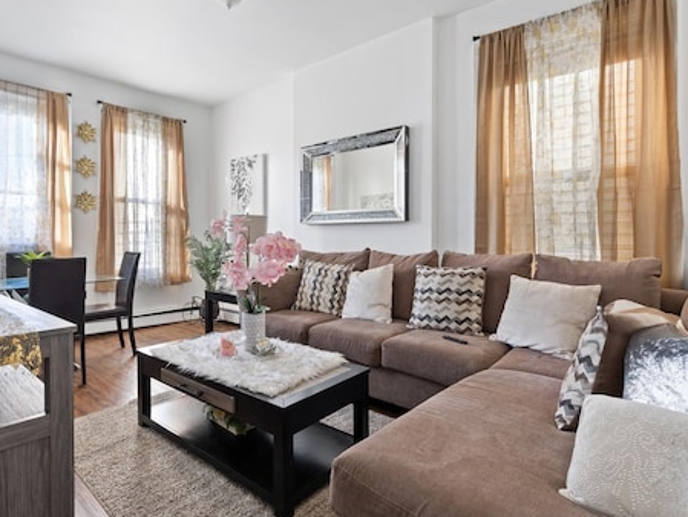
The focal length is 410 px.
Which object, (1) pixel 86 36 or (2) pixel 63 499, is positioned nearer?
(2) pixel 63 499

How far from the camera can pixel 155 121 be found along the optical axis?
4628mm

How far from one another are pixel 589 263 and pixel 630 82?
1131mm

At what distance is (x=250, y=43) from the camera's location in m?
3.52

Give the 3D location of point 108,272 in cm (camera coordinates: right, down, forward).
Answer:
(-260, 15, 421)

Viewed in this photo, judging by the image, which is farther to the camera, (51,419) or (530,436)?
(530,436)

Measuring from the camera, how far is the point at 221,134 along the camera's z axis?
5222 mm

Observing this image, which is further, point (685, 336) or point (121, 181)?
point (121, 181)

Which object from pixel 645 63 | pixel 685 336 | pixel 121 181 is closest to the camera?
pixel 685 336

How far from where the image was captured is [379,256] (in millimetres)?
3353

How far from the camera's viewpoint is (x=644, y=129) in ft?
8.51

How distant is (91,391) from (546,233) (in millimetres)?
3288

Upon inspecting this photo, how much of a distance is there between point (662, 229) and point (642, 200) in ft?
0.63

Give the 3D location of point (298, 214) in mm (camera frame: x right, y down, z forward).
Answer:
(-518, -484, 4319)

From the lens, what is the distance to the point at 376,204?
365 centimetres

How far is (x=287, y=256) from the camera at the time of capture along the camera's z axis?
193 cm

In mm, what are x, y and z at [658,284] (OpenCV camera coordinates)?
(1609, 124, 2351)

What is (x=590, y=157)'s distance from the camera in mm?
2770

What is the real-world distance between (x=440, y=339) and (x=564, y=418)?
1064mm

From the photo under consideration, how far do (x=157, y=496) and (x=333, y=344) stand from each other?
51.7 inches

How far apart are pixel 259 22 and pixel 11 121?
2558mm

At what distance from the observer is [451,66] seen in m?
3.33

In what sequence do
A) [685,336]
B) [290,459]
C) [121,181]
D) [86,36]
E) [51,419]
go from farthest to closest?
[121,181] → [86,36] → [290,459] → [685,336] → [51,419]
